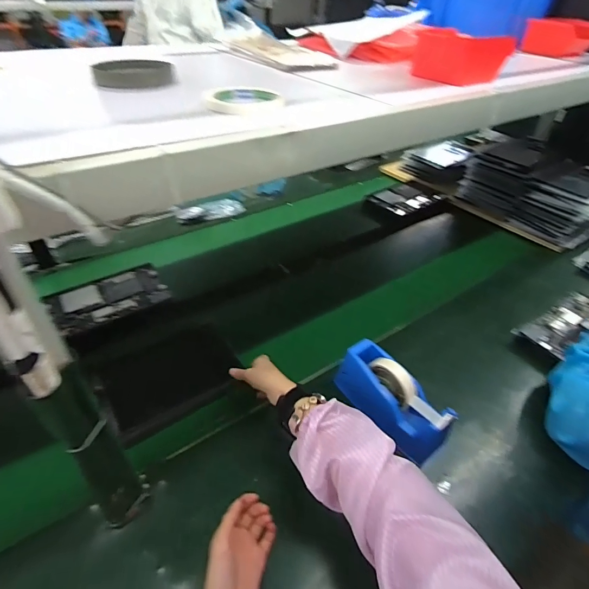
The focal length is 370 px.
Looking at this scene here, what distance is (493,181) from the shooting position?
123.9 centimetres

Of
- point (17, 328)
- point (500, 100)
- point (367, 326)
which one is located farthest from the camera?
point (367, 326)

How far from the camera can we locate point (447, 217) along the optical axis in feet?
4.39

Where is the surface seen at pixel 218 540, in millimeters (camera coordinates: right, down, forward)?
(-93, 303, 459)

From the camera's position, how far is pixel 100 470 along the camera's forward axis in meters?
0.42

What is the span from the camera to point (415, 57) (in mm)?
664

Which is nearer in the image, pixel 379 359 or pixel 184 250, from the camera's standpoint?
pixel 379 359

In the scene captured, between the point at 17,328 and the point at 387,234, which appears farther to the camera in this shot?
the point at 387,234

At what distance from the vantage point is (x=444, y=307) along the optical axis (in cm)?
91.7

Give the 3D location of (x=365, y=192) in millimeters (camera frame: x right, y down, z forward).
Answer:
(257, -371, 1353)

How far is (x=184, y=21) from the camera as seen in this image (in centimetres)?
190.7

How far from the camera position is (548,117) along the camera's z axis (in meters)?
1.47

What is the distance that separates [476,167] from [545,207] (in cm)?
28.0

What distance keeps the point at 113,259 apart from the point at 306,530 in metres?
0.86

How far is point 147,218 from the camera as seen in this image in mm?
1139

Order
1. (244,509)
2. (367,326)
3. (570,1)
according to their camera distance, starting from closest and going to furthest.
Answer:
1. (244,509)
2. (367,326)
3. (570,1)

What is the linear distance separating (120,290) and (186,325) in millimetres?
182

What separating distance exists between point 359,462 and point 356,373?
0.24 metres

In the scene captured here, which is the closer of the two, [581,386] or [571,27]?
[581,386]

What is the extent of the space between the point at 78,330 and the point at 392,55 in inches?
33.19

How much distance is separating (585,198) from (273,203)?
35.97 inches

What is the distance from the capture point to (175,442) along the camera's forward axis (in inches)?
24.34

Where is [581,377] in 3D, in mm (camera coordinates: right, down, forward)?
(488, 141, 634)
